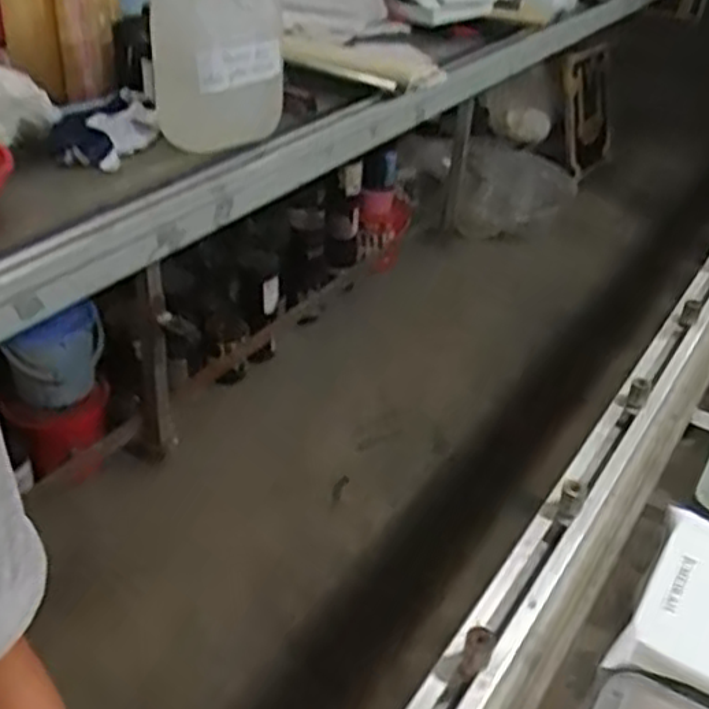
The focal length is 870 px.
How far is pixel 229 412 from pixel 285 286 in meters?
0.338

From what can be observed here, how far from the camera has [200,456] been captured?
2004 mm

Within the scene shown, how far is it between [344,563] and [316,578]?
0.068m

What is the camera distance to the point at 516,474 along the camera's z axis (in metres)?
2.099

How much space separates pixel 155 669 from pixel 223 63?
1.045 metres

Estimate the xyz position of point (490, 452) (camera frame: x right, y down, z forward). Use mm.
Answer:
(341, 245, 2171)

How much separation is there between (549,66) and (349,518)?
1502 millimetres

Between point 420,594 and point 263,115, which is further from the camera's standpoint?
point 420,594

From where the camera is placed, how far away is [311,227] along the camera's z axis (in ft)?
7.388

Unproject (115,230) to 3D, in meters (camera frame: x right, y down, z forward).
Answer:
(-0.356, -0.185, 1.294)

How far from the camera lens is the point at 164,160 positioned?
144.4 centimetres

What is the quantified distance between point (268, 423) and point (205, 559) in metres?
0.430

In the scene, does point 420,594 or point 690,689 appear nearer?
point 690,689

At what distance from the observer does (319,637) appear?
163.4 centimetres

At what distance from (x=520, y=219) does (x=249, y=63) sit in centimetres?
139.3

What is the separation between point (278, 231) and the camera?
2.130 meters

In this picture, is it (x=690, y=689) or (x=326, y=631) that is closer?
(x=690, y=689)

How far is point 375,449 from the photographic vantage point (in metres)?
2.021

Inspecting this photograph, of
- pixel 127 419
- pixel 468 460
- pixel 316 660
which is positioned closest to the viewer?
pixel 316 660

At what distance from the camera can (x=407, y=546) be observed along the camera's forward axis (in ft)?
5.959

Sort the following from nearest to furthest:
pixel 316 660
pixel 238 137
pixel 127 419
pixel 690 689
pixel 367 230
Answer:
pixel 690 689 → pixel 238 137 → pixel 316 660 → pixel 127 419 → pixel 367 230

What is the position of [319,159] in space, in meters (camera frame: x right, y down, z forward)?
(-0.061, -0.341, 1.507)

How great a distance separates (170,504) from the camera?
75.24 inches
